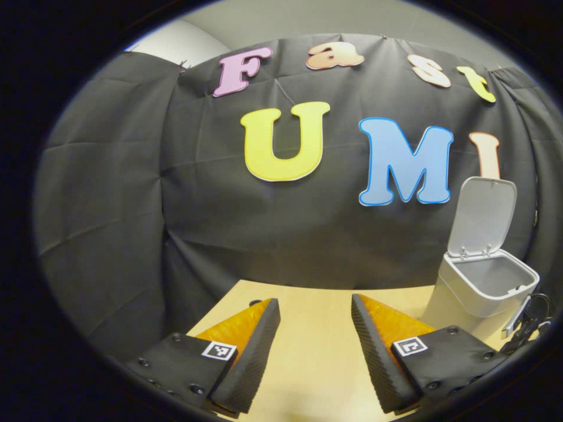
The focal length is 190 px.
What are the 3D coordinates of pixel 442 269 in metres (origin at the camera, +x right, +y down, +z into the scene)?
(0.347, 0.148, 0.279)

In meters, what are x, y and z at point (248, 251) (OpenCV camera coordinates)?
(-0.138, 0.186, 0.741)

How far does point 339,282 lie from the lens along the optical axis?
641 mm

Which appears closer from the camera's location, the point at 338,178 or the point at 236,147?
the point at 338,178

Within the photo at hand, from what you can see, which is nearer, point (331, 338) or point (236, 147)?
point (331, 338)

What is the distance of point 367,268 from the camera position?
59.7cm

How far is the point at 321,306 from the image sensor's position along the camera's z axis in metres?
0.583

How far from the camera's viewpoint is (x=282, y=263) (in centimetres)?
70.1

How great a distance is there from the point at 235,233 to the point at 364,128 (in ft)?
2.165

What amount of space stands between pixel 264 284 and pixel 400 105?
98.4cm

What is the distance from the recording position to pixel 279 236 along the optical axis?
26.96 inches

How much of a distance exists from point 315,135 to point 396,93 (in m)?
0.377

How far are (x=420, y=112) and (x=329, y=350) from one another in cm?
92.7

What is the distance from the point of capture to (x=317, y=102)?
1.840 ft

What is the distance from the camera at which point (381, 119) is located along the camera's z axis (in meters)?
0.502

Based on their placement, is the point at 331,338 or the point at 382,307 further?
the point at 331,338

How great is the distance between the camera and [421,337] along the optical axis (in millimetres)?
54

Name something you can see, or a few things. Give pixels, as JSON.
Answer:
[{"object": "white desktop bin", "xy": [484, 293]}]
